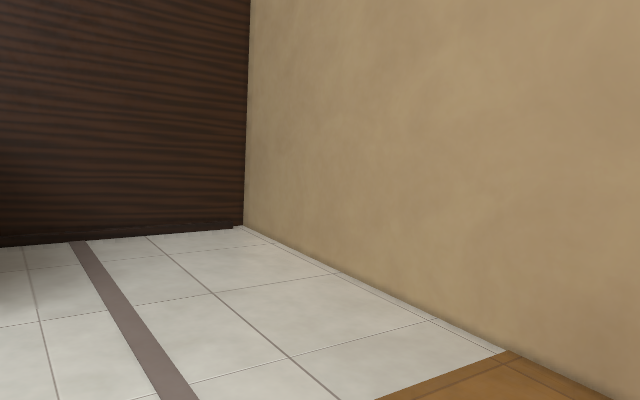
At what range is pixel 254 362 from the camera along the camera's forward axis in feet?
4.544

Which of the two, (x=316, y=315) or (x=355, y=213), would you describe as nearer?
(x=316, y=315)

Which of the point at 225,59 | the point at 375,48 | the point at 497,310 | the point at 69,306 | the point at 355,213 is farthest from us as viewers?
the point at 225,59

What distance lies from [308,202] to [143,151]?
3.321 feet

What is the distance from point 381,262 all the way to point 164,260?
1.047m

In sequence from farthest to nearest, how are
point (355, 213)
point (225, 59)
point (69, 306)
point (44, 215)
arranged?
point (225, 59) > point (44, 215) > point (355, 213) > point (69, 306)

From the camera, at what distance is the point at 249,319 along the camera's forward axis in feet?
5.513

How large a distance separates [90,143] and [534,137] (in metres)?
2.183

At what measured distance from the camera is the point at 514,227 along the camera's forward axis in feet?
4.967

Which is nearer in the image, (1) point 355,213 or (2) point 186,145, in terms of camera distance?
(1) point 355,213

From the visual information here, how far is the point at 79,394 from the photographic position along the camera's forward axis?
117.9 centimetres

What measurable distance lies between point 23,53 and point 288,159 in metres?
1.396

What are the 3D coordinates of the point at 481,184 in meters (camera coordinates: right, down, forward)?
(0.545, -0.052, 1.609)

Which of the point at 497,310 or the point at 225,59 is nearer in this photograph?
the point at 497,310

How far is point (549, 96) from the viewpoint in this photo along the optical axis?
1402mm

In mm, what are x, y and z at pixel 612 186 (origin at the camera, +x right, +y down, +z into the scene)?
(780, -36, 1270)

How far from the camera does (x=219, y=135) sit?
2954mm

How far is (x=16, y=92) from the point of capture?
2.327m

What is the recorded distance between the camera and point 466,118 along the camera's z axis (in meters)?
1.648

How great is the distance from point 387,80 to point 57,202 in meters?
1.818

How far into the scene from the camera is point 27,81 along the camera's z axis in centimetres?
234.5

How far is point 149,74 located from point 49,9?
548 millimetres

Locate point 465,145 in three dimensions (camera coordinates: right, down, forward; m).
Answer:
(0.506, -0.189, 1.656)
